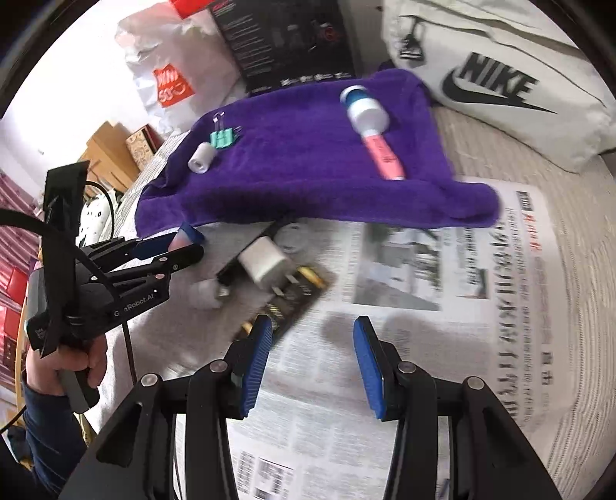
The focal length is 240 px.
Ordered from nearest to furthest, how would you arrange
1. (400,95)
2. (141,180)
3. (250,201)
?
(250,201), (400,95), (141,180)

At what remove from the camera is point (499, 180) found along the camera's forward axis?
0.522ft

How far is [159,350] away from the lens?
0.557 feet

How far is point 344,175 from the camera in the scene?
20.4 cm

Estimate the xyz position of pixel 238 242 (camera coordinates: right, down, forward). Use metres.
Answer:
(-0.068, -0.018, 0.208)

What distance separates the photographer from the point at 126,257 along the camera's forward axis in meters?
0.180

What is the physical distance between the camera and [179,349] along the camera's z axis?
16.7 cm

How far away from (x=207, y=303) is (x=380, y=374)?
0.148m

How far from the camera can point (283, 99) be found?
281mm

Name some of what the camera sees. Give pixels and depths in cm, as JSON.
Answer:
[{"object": "white charger plug", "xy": [264, 265], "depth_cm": 15.8}, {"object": "dark gold-printed packet", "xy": [293, 296], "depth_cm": 15.8}]

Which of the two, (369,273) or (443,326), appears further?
(369,273)

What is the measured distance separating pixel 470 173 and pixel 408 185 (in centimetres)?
9.9

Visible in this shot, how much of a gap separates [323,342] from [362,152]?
0.178 meters

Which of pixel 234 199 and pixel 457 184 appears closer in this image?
pixel 457 184

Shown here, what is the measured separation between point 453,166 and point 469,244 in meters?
0.088

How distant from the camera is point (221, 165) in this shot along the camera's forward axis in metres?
0.271

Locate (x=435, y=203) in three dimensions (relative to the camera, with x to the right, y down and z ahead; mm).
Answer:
(81, -39, 139)

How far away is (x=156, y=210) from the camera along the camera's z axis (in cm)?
23.2
